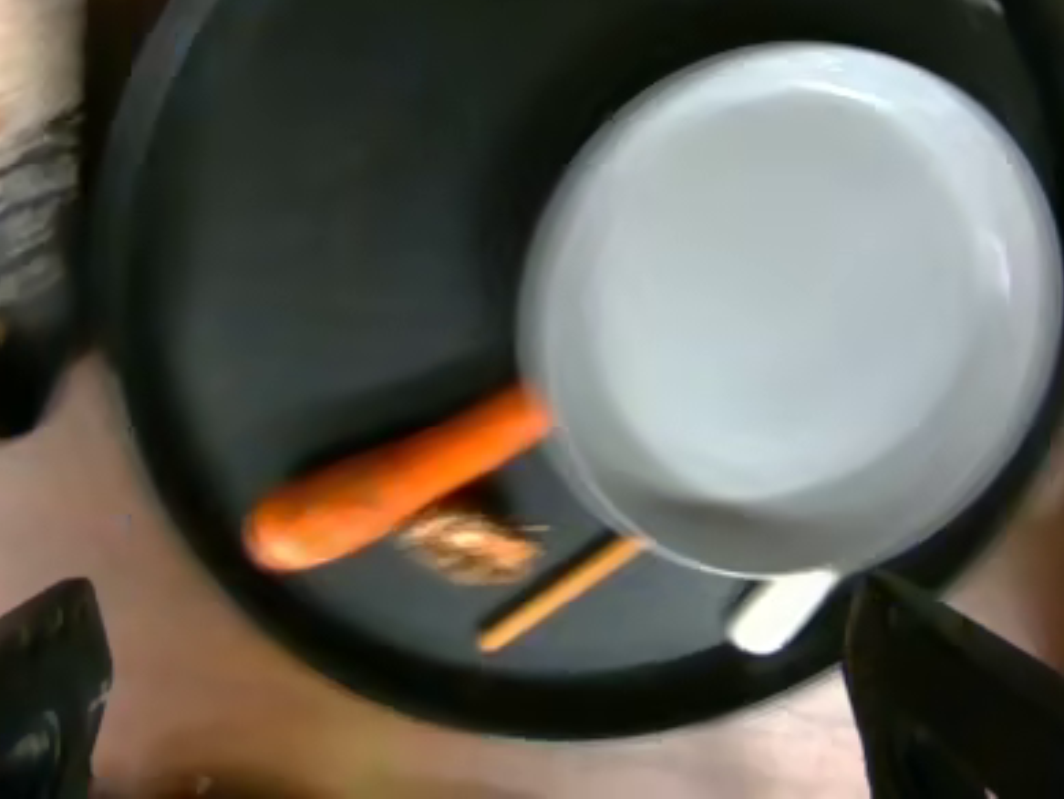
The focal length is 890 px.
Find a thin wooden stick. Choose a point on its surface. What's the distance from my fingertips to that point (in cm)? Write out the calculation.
Where the fingertips would meet: pixel (474, 622), depth ≈ 9.5 cm
Thin wooden stick: pixel (611, 556), depth ≈ 35.5 cm
Forward = object depth − fingertip depth = 35.5 − 9.5 = 26.0 cm
Right of the fingertips ≈ 5.2 cm
Down from the fingertips ≈ 6.6 cm
Straight-line distance = √(forward² + right² + down²) = √(26.0² + 5.2² + 6.6²) = 27.3 cm
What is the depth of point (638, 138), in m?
0.295
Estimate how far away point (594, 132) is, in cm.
31.0
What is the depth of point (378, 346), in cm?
32.6
